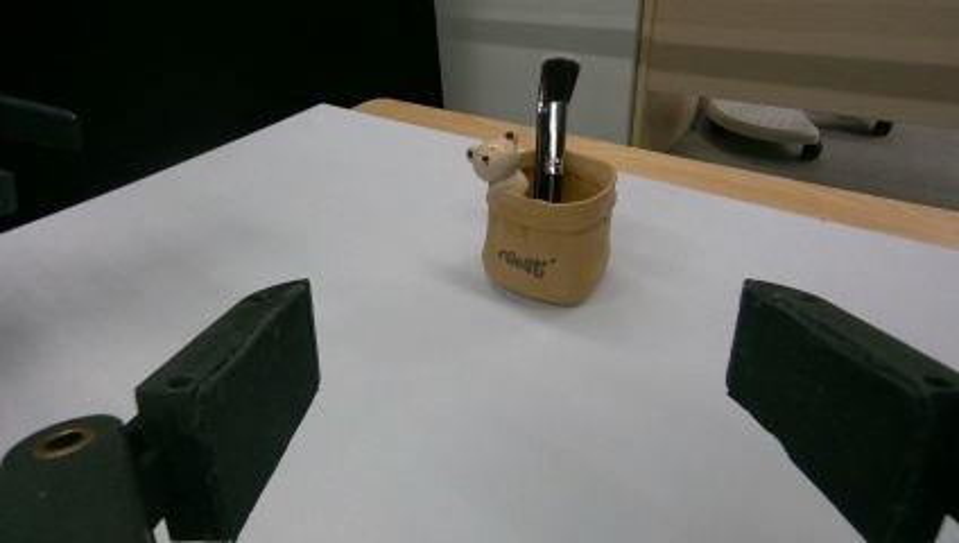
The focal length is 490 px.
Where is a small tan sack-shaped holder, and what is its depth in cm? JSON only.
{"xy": [548, 238], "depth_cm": 28.3}
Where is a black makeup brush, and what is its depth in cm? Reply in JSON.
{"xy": [562, 66], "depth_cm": 30.5}
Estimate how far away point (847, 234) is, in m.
0.351
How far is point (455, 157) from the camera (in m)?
0.507
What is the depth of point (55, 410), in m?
0.283
